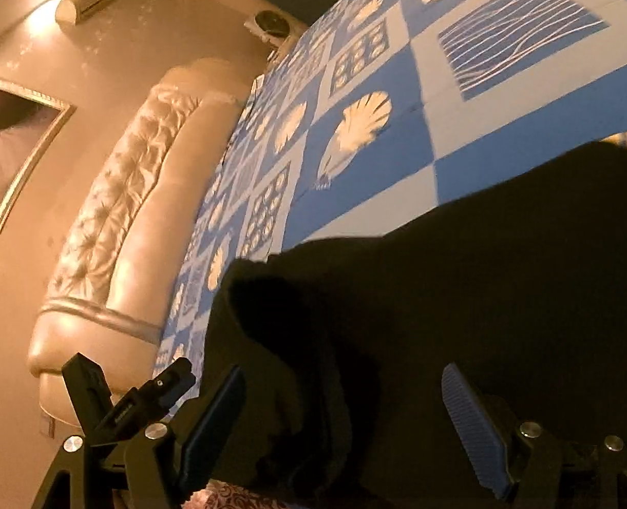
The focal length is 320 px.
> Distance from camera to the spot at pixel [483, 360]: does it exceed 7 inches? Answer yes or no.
No.
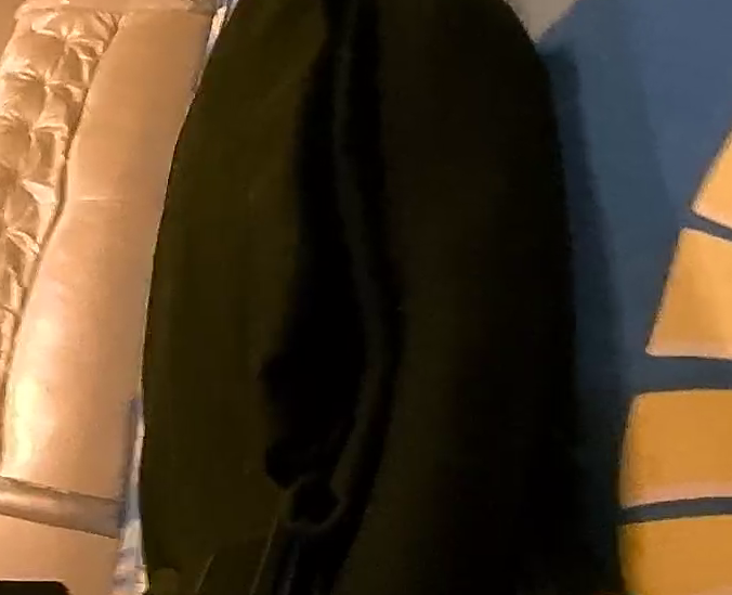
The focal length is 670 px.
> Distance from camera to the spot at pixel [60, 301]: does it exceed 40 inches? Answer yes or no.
Yes.
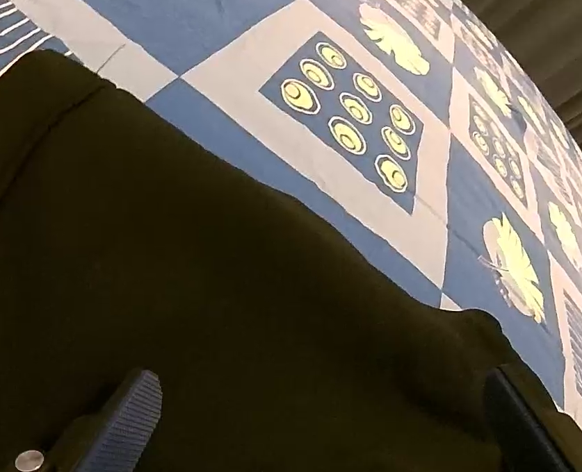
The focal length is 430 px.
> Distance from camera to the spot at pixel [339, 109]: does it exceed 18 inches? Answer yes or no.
No.
